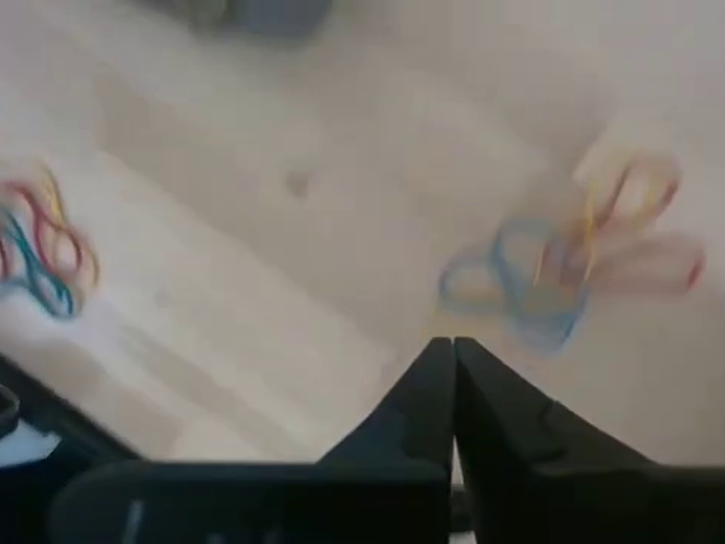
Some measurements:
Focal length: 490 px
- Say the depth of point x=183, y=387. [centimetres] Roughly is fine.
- 35 cm
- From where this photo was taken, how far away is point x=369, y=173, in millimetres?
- 276 mm
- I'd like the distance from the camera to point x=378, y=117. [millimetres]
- 266 mm
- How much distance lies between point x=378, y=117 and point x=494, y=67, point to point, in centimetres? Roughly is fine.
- 7 cm
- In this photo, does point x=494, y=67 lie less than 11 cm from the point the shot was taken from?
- No
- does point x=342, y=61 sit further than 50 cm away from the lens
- No
